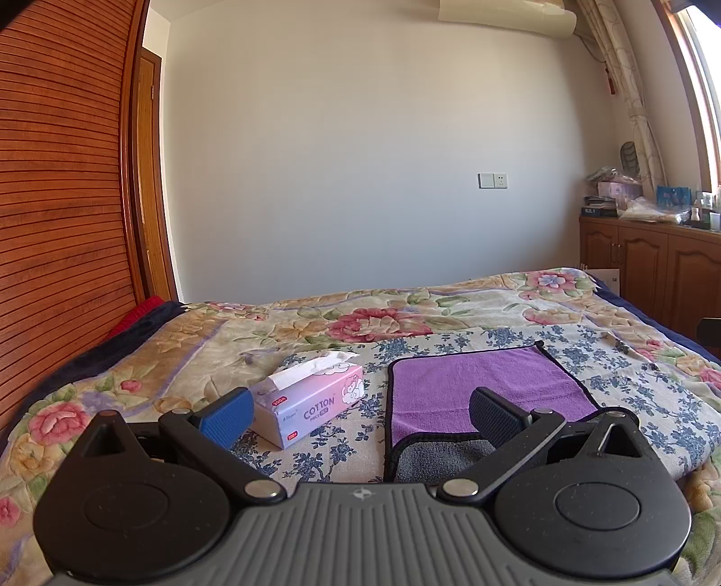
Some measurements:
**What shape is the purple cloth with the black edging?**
It is roughly rectangular, with one end folded over.

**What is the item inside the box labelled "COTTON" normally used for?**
It is normally used for wiping things such as hands, faces or noses.

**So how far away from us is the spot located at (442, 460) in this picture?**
293 mm

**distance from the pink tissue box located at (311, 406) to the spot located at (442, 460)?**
173 mm

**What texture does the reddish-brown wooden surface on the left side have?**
It has many narrow horizontal slats or grooves.

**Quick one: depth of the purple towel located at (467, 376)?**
499 mm

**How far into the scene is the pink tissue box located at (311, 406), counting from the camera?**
393 mm

